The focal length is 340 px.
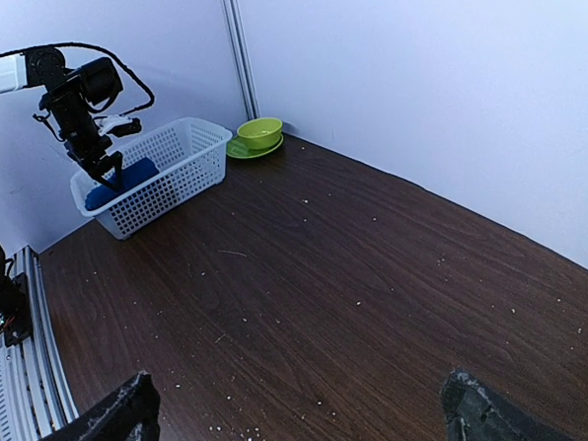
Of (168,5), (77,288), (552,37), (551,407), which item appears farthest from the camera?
(168,5)

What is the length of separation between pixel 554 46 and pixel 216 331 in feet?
1.99

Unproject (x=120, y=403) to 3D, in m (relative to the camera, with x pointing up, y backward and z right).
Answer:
(-0.048, -0.072, -0.046)

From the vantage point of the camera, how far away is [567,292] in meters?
0.38

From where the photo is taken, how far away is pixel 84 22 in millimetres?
555

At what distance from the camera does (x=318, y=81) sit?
2.278 ft

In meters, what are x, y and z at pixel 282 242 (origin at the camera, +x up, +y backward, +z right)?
(-0.036, -0.562, -0.019)

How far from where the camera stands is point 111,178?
0.56 meters

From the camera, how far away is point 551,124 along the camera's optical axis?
36.6 centimetres

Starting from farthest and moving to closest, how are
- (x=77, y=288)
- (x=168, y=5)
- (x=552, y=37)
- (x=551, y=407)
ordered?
(x=168, y=5)
(x=77, y=288)
(x=552, y=37)
(x=551, y=407)

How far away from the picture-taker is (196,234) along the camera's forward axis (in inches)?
23.96

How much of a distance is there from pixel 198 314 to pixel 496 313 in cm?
42.6

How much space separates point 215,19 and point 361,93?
464 mm

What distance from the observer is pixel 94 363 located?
41.1 cm

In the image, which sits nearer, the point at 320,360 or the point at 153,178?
the point at 320,360

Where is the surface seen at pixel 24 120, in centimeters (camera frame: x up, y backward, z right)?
(22.0, -55.6, -60.4)

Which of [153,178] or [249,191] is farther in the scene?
[249,191]

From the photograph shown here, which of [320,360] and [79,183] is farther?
[79,183]

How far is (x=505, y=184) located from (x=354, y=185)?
291 mm

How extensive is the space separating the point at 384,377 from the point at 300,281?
191 mm

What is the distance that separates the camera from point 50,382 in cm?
38.5

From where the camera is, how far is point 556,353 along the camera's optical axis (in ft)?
1.05

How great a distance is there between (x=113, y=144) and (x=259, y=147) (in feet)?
1.20
